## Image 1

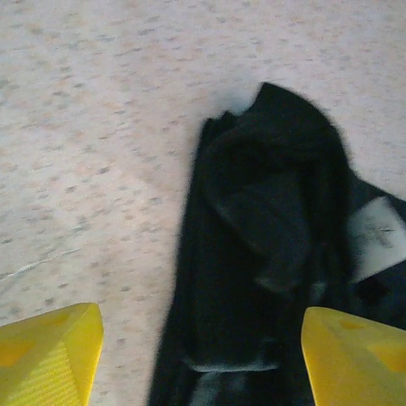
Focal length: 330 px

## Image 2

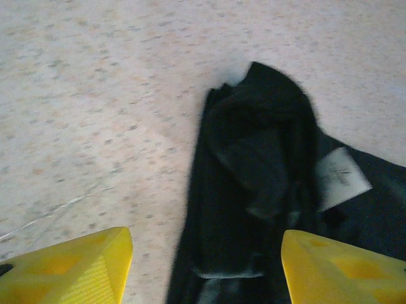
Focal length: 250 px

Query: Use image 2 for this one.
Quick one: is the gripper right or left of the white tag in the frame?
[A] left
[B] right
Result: [A] left
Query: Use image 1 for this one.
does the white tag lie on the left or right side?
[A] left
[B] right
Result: [B] right
